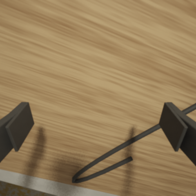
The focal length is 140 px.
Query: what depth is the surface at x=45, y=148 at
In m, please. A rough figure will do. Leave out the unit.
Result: 0.22
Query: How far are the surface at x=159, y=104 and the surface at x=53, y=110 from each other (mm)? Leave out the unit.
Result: 135
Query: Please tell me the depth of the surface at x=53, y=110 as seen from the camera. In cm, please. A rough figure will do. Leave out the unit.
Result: 18
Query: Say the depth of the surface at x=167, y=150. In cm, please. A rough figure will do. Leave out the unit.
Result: 22
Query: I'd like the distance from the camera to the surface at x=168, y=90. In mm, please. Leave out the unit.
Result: 170
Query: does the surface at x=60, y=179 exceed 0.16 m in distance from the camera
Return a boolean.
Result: True
